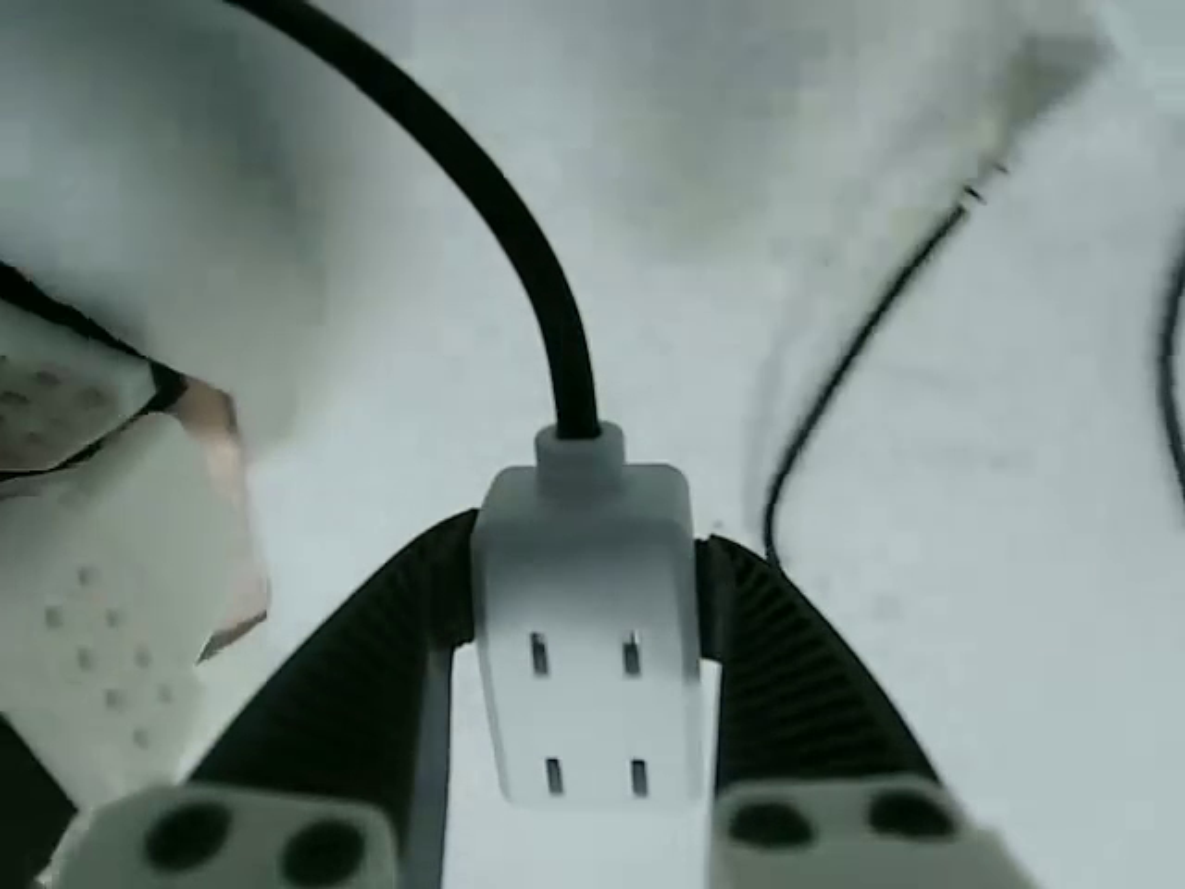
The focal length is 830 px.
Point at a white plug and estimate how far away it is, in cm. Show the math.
Pixel: (582, 536)
Endpoints: (577, 441), (596, 803)
Apparent size = sqrt((596 - 577)**2 + (803 - 441)**2) = 362 px
Physical size ~ 5.6 cm
Distance from the camera = focal length * physical size / apparent size = 830 * 5.6 / 362 = 12.8 cm
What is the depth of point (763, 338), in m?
0.212
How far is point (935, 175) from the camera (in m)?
0.200
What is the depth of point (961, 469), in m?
0.234
